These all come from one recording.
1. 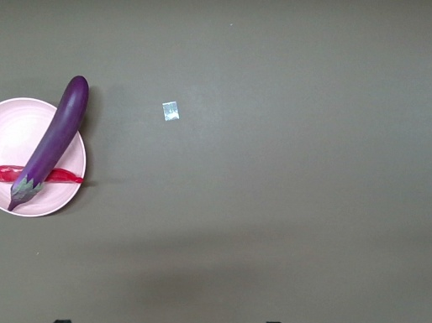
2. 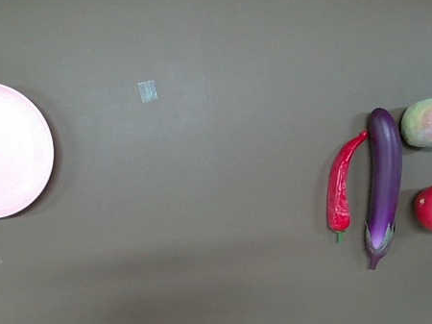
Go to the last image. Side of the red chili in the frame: right.
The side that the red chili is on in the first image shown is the left.
